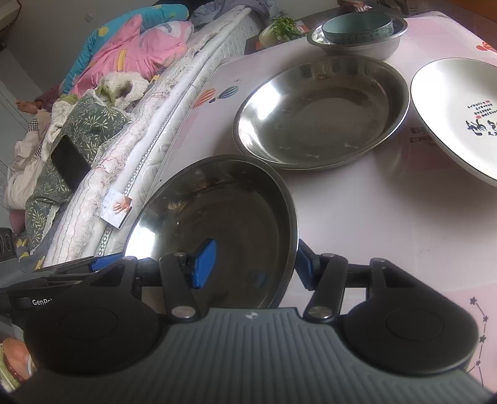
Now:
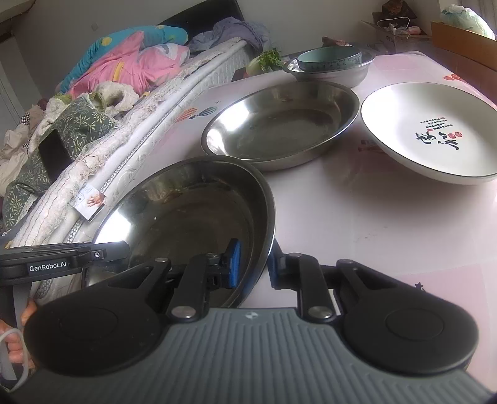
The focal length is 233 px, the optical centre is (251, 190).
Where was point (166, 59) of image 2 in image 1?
[170, 38]
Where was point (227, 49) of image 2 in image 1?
[232, 18]
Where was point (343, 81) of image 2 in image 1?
[377, 54]
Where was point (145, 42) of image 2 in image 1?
[145, 24]
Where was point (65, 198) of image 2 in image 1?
[89, 211]
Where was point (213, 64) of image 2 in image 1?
[221, 36]
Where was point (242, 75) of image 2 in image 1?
[255, 44]
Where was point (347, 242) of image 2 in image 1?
[410, 256]
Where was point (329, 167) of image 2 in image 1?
[382, 162]
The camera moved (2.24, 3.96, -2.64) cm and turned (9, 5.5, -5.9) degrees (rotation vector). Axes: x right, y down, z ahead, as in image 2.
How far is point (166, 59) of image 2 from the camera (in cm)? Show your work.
Match in image 1: (170, 38)
Lens distortion: too large to triangulate
Depth ~ 88.6 cm
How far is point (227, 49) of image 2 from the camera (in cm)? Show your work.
Match in image 1: (232, 18)
Lens distortion: too large to triangulate
Depth ~ 110.0 cm
